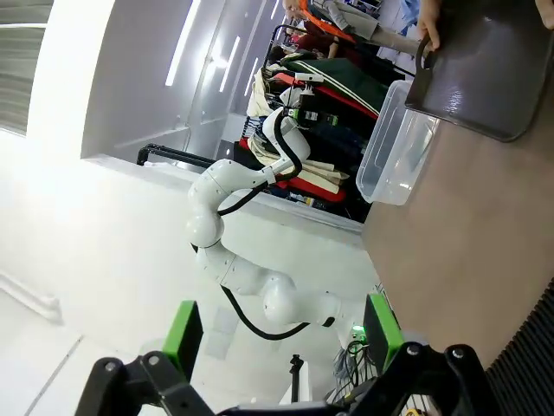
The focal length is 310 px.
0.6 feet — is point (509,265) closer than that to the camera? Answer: no
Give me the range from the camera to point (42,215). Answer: 6.9 feet
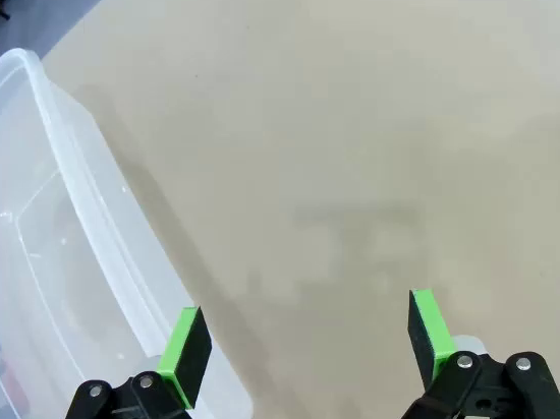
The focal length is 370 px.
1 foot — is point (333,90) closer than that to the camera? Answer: yes
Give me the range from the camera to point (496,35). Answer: 0.8 feet
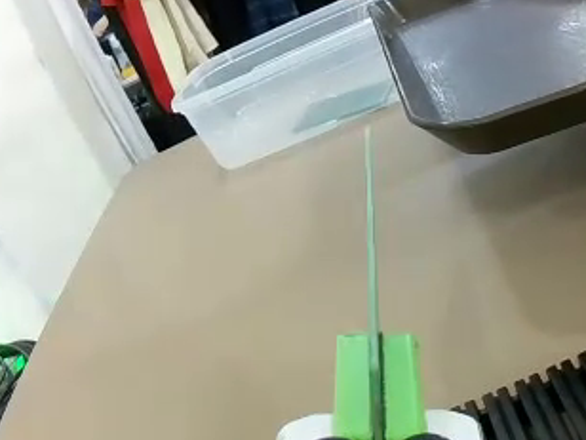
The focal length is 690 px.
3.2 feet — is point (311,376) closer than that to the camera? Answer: yes
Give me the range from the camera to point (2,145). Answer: 6.3 feet
